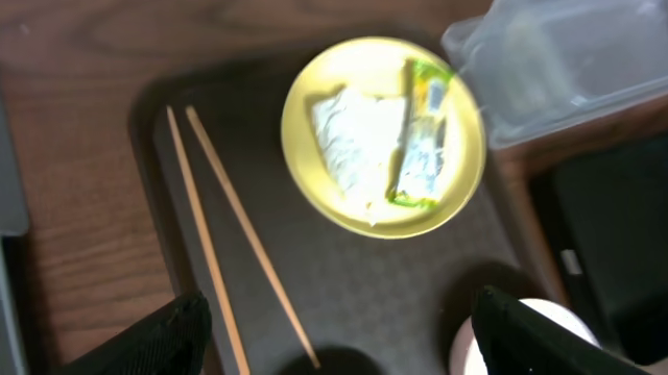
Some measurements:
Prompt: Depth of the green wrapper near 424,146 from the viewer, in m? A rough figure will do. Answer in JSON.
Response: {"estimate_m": 0.29}

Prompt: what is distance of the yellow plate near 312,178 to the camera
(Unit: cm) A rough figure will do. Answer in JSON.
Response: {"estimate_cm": 28}

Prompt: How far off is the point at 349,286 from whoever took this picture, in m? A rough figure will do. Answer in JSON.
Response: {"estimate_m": 0.29}

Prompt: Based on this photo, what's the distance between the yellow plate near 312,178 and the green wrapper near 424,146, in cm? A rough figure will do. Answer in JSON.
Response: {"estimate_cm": 10}

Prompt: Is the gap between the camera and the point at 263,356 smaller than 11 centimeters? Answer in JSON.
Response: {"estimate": false}

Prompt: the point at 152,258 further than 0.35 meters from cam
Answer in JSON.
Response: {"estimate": false}

